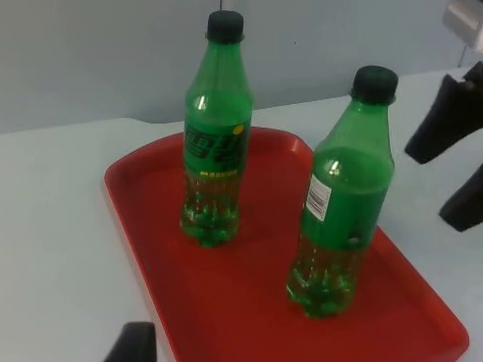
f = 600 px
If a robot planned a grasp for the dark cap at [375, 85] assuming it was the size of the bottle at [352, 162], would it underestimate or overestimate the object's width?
overestimate
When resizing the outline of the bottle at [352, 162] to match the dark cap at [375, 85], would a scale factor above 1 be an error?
yes
